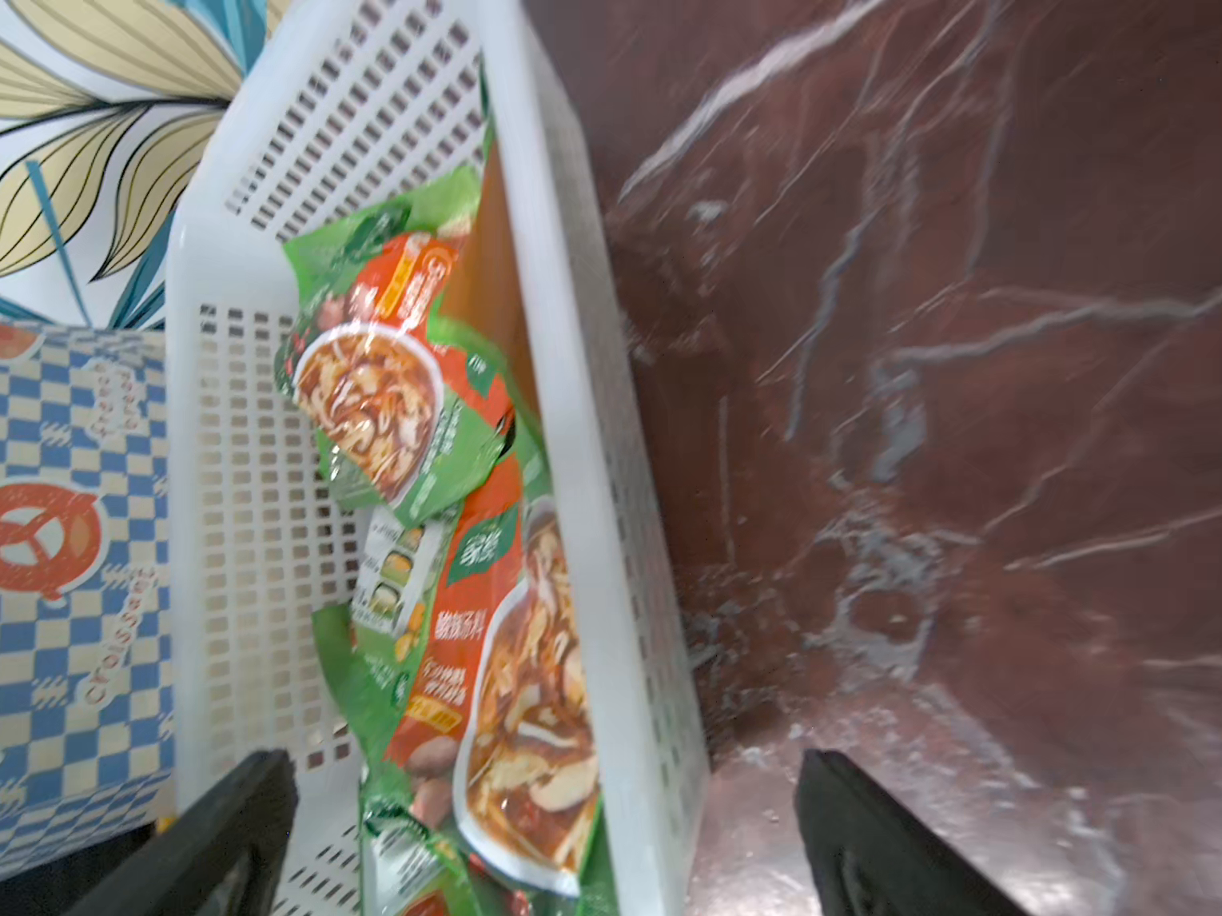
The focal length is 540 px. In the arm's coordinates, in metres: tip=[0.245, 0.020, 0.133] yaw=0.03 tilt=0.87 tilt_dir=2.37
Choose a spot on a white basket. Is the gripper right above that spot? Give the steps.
White basket: pixel (355, 111)
Spot straight below the gripper: (610, 745)
Gap right in the picture: about -0.152 m
Gap up in the picture: about 0.224 m
Picture right, in the arm's axes = (cos(yaw), sin(yaw)) = (cos(0.03), sin(0.03)) = (1.000, 0.030)
Picture up, in the arm's axes = (-sin(yaw), cos(yaw)) = (-0.030, 1.000)
Move = gap right * picture right + gap up * picture up = -0.152 * (1.000, 0.030) + 0.224 * (-0.030, 1.000) = (-0.159, 0.219) m
Goal = tip + move = (0.245, 0.020) + (-0.159, 0.219) = (0.086, 0.239) m
Length of the move = sqrt((-0.159)^2 + 0.219^2) = 0.271 m
Lined up (within 0.02 m)? 0.271 >= 0.02, so no
